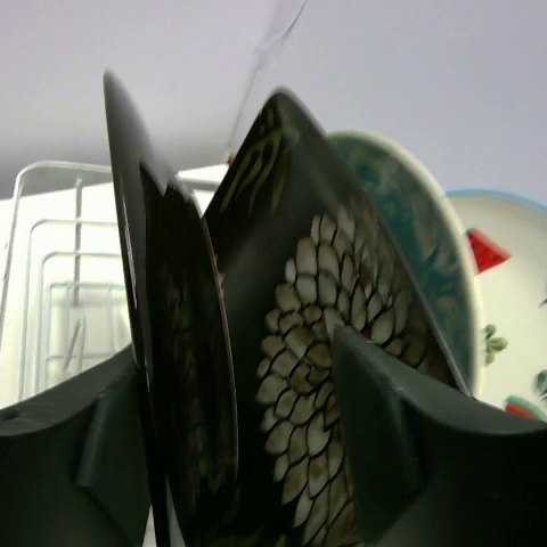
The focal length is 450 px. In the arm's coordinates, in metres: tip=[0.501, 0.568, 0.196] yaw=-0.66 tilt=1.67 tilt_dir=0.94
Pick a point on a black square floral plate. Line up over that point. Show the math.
Black square floral plate: at (312, 308)
Going straight down, the gripper lands at: (158, 514)
Error right in the image ≈ 0.034 m
Error up in the image ≈ 0.036 m
Image right, in the arm's axes = (cos(yaw), sin(yaw)) = (cos(-0.66), sin(-0.66)) = (0.790, -0.613)
Image up, in the arm's axes = (-sin(yaw), cos(yaw)) = (0.613, 0.790)
Move = error right × image right + error up × image up = 0.034 × (0.790, -0.613) + 0.036 × (0.613, 0.790) = (0.049, 0.008) m
Target = tip + move = (0.501, 0.568) + (0.049, 0.008) = (0.550, 0.576) m
Distance to move = √(0.049² + 0.008²) = 0.050 m
Lined up before the move (within 0.02 m)? 0.050 ≥ 0.02, so no
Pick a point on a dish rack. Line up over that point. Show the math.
Dish rack: at (39, 263)
Going straight down, the gripper lands at: (158, 514)
Error right in the image ≈ -0.123 m
Error up in the image ≈ 0.168 m
Image right, in the arm's axes = (cos(yaw), sin(yaw)) = (cos(-0.66), sin(-0.66)) = (0.790, -0.613)
Image up, in the arm's axes = (-sin(yaw), cos(yaw)) = (0.613, 0.790)
Move = error right × image right + error up × image up = -0.123 × (0.790, -0.613) + 0.168 × (0.613, 0.790) = (0.006, 0.208) m
Target = tip + move = (0.501, 0.568) + (0.006, 0.208) = (0.507, 0.776) m
Distance to move = √(0.006² + 0.208²) = 0.208 m
Lined up before the move (within 0.02 m)? 0.208 ≥ 0.02, so no
